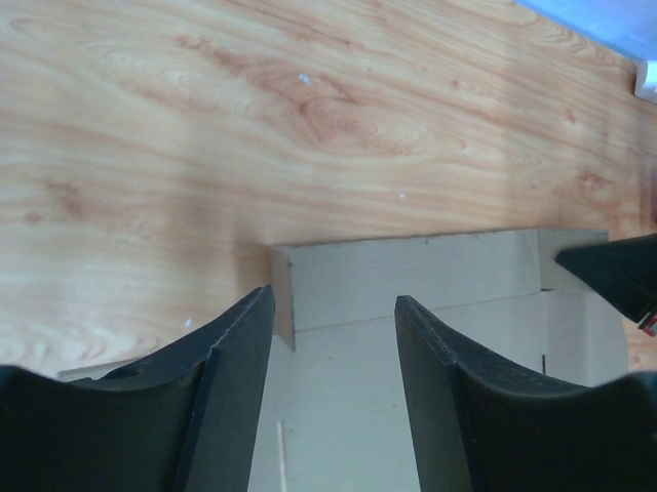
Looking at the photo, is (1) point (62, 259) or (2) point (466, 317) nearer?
(1) point (62, 259)

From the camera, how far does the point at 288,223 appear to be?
280mm

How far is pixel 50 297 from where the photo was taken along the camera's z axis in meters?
0.222

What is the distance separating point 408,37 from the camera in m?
0.323

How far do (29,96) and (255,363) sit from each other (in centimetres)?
21.3

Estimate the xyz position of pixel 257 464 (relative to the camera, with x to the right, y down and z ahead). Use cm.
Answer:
(-5.2, 14.4, 26.5)

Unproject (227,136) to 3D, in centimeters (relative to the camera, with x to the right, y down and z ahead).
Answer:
(-7.1, -7.4, 26.3)

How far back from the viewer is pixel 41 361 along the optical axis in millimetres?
220

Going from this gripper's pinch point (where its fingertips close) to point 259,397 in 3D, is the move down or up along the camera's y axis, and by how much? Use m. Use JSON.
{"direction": "down", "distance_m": 0.029}

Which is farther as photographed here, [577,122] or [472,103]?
[577,122]

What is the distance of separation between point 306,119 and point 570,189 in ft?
0.934

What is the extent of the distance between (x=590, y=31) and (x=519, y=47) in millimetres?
116

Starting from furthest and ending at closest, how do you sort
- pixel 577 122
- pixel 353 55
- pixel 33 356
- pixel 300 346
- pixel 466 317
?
pixel 577 122 → pixel 466 317 → pixel 353 55 → pixel 300 346 → pixel 33 356

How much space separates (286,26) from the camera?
0.923 feet

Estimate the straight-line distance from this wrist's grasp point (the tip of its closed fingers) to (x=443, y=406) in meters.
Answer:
0.073

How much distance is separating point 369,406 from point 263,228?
0.155m

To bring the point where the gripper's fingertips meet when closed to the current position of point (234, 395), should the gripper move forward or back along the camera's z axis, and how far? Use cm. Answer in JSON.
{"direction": "back", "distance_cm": 5.3}

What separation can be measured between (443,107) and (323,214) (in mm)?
146

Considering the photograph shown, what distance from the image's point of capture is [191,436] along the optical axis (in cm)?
6.9

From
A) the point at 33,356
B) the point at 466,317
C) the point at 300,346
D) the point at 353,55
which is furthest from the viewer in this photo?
the point at 466,317

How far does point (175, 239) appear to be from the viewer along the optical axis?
24.9 cm

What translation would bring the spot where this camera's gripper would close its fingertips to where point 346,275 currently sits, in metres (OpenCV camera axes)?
(0.009, 0.000, 0.145)

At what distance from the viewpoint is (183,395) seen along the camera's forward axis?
0.213ft

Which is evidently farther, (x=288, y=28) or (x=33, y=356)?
(x=288, y=28)

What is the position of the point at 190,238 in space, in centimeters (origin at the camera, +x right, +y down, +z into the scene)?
(-9.1, -0.7, 25.3)

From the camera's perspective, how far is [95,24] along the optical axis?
0.764ft

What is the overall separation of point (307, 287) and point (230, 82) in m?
0.147
